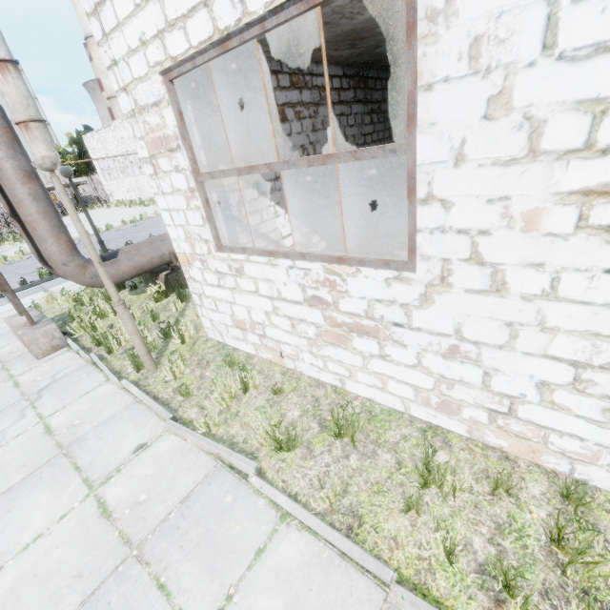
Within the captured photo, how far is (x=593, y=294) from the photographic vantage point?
2.01m

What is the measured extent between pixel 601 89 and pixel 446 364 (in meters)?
2.18

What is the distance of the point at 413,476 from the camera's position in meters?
2.94

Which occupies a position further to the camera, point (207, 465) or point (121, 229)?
point (121, 229)

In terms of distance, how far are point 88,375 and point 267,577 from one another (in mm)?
4724

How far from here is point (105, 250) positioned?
9562mm

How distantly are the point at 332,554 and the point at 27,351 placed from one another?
757 centimetres

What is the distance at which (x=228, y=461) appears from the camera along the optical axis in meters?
3.37

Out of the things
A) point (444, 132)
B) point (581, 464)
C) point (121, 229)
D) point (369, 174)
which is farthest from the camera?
point (121, 229)

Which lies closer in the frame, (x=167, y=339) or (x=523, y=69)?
(x=523, y=69)

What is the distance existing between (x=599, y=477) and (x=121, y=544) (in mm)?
4244

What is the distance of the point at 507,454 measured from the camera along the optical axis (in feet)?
9.75

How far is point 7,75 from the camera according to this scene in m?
63.8

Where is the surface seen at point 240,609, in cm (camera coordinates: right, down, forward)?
(-48, 228, 228)

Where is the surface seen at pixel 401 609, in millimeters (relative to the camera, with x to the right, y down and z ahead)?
(677, 2129, 2133)

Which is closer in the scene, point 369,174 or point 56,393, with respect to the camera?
point 56,393

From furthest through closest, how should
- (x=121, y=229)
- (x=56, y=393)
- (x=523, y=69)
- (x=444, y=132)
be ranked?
1. (x=121, y=229)
2. (x=56, y=393)
3. (x=444, y=132)
4. (x=523, y=69)

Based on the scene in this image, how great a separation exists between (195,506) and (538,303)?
11.6 ft

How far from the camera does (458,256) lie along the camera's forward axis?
7.89 feet

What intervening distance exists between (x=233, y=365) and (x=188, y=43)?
402 cm

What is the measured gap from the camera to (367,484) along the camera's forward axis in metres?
2.94

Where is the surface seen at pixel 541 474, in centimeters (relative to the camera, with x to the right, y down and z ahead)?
(214, 153, 276)

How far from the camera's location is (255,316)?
4551 millimetres
